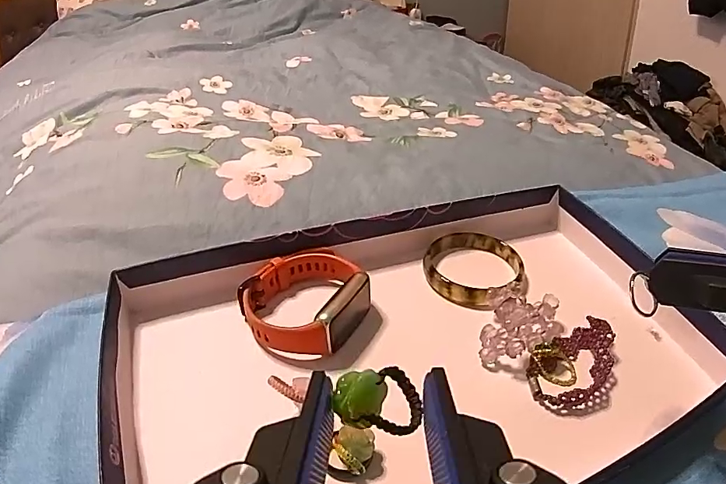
Question: Suppose one were moved onto the camera's line of sight to the other, both keeping their distances. Which of the green charm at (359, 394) or the orange watch would do the blocking?
Answer: the green charm

Question: With depth measured from the camera, does `depth(the green charm) > depth(the orange watch)` hold?
Answer: no

